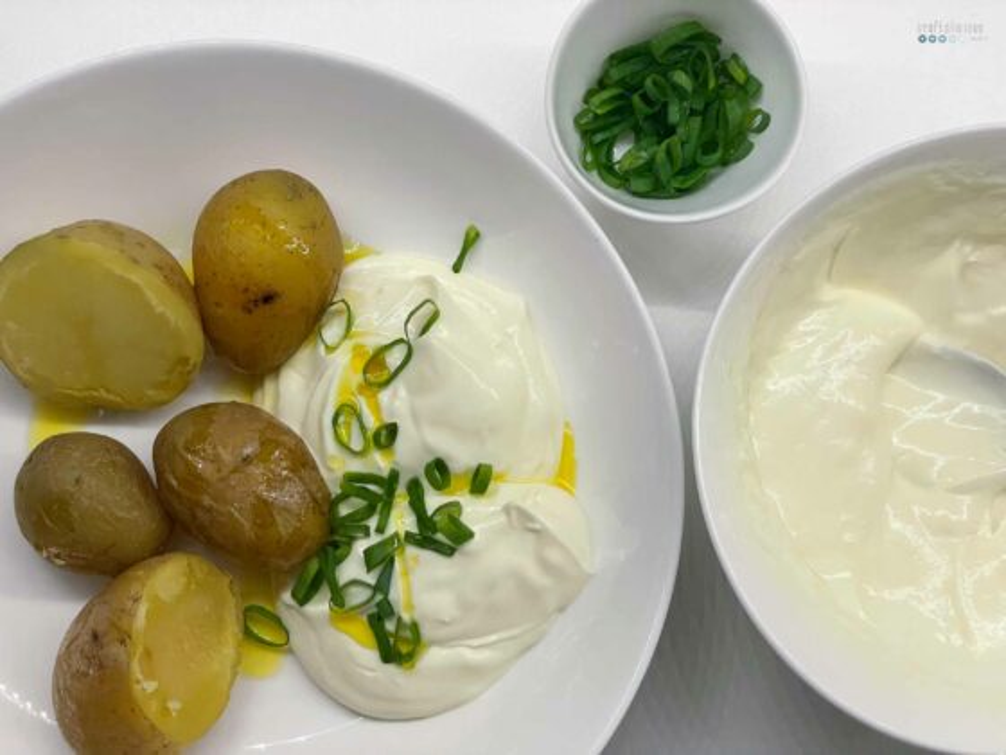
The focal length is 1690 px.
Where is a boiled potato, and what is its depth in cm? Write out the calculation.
Location: (264, 266)
Endpoints: (248, 371), (279, 171)
Span in pixels = sqrt((279 - 248)^2 + (371 - 171)^2) = 202 px
True span ≈ 6.1 cm
Distance from the camera = focal length * true span / span in pixels = 1690 * 6.1 / 202 = 51.0 cm
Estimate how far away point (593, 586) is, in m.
0.524
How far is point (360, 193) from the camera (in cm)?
54.5
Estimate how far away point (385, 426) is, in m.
0.519
